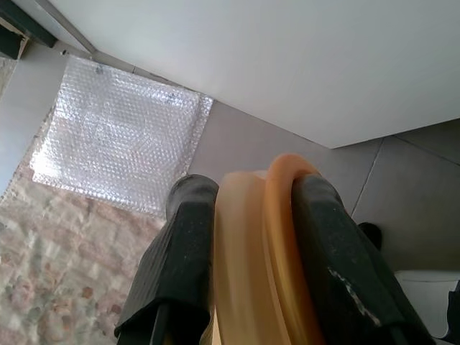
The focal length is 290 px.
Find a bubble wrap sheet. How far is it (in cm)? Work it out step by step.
Position in the image: (122, 136)
Opposite edges: (52, 117), (190, 159)
Apparent size = √((190 - 52)² + (159 - 117)²) = 144 px
Actual size ≈ 31.1 cm
Distance = focal length × actual size / apparent size = 290 × 31.1 / 144 = 62.6 cm
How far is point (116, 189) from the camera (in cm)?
62.0
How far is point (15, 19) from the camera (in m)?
0.539
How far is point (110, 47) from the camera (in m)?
0.560
